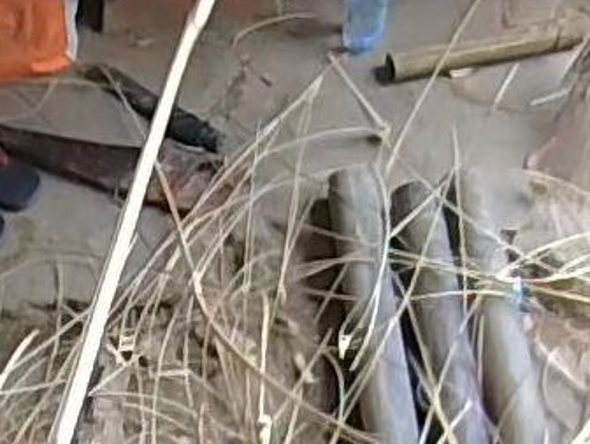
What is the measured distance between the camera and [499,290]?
1.362 metres

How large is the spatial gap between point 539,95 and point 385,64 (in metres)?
0.234

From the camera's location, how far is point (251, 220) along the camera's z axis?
145.7cm

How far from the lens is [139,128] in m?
1.525

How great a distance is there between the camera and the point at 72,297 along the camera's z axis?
4.589 feet

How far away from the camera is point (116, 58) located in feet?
5.165

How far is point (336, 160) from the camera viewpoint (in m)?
1.560

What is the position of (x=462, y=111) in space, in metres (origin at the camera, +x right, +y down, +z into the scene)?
(0.246, -0.161, 1.557)

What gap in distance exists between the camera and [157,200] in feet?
4.785

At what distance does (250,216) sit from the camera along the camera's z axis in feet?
4.781

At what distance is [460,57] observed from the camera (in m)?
1.588

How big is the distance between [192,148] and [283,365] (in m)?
0.359

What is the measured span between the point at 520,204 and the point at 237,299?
1.408 feet

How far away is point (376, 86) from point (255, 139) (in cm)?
20.8

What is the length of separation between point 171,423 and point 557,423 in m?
0.513

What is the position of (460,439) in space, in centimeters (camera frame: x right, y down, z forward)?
(20.4, 26.9, 124.7)

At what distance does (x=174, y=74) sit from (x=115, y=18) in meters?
0.735

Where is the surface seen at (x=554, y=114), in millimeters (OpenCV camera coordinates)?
(380, -155, 1564)
